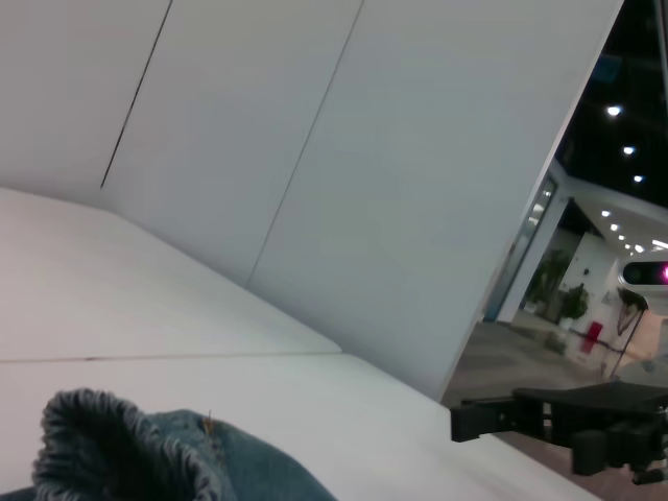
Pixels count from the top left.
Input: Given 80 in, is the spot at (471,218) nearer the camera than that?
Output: Yep
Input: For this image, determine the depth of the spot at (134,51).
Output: Around 46.2 in
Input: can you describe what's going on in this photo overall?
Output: it's a tilted view of a white table surface against plain pale panels, with some blue denim fabric at the bottom. on the right there's a black gripper-like part and a white device with a dark front and a pinkish light. behind that is an indoor space with ceiling lights and some green plants.
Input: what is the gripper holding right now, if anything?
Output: nothing that i can see
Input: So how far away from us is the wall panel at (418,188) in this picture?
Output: Around 38.7 in
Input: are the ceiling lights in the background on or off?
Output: the ceiling lights are on.
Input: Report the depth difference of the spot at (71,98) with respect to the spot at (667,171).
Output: Around -162.1 in
